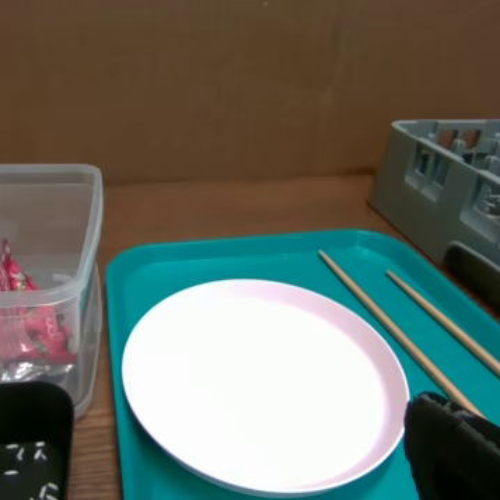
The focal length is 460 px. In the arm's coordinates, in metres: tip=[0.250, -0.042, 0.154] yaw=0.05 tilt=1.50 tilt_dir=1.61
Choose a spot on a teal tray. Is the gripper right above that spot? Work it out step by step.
Teal tray: pixel (156, 269)
Where the gripper would land: below the image
Gap right in the image ≈ -0.024 m
Gap up in the image ≈ 0.296 m
Image right, in the arm's axes = (cos(yaw), sin(yaw)) = (cos(0.05), sin(0.05)) = (0.999, 0.050)
Image up, in the arm's axes = (-sin(yaw), cos(yaw)) = (-0.050, 0.999)
Move = gap right × image right + gap up × image up = -0.024 × (0.999, 0.050) + 0.296 × (-0.050, 0.999) = (-0.039, 0.295) m
Target = tip + move = (0.250, -0.042) + (-0.039, 0.295) = (0.211, 0.253) m
Length of the move = √((-0.039)² + 0.295²) = 0.298 m
Lined up (within 0.02 m)? 0.298 ≥ 0.02, so no
